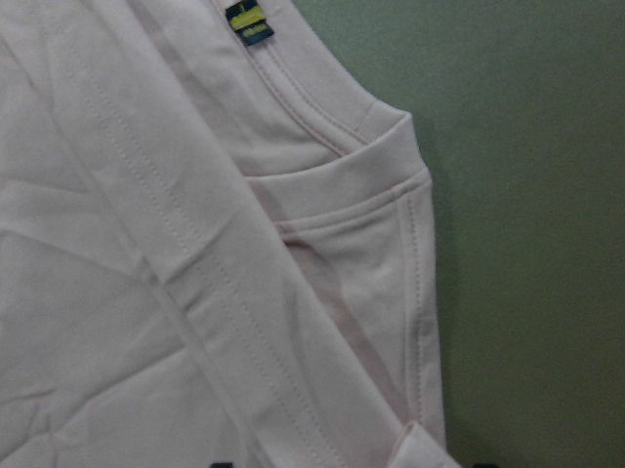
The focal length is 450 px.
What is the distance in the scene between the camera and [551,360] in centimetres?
14.7

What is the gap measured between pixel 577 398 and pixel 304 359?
0.089 metres

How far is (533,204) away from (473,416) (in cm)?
7.3

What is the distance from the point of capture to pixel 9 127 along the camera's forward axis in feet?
0.536

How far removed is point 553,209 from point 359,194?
0.064 m

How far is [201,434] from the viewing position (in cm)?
15.2

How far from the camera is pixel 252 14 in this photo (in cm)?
15.9

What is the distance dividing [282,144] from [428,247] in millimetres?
60

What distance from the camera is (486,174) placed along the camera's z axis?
0.497 ft

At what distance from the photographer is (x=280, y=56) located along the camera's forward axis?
15.8cm

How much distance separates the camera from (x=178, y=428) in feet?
0.502

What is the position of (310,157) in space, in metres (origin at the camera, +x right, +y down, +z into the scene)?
(-0.001, -0.026, 0.155)

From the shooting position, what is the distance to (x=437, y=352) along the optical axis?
0.485 ft

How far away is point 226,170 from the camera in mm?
153

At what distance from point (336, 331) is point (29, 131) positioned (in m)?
0.131

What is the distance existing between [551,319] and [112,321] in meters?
0.148

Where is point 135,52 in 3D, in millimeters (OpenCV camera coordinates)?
(-63, -64, 160)

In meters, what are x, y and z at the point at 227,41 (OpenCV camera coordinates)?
(-0.030, -0.067, 0.159)
